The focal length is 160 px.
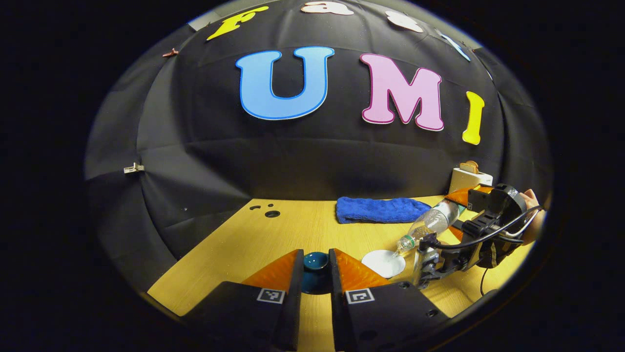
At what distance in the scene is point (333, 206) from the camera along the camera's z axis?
587mm

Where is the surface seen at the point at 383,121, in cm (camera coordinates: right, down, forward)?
(21.9, -21.3, 44.9)

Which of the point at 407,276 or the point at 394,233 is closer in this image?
the point at 407,276

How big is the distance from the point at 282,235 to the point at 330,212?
0.662 feet

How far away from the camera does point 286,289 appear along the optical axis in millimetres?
73

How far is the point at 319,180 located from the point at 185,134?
0.591 m

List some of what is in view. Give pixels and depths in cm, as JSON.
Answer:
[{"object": "teacup", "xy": [316, 262], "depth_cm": 11.8}]

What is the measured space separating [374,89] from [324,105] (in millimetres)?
179

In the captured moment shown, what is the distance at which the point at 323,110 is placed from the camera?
17.47 inches

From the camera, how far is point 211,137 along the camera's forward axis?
47.0 centimetres

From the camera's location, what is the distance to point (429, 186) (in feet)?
1.836

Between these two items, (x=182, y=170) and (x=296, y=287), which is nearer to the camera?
(x=296, y=287)

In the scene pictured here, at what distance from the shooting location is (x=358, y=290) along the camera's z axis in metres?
0.066

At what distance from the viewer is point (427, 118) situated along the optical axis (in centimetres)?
42.7

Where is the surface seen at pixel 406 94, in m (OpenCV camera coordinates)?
(0.309, -0.331, 0.398)

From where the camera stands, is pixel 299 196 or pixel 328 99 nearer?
pixel 328 99

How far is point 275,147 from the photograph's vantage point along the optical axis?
0.506 meters

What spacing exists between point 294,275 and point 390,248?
32.3 cm
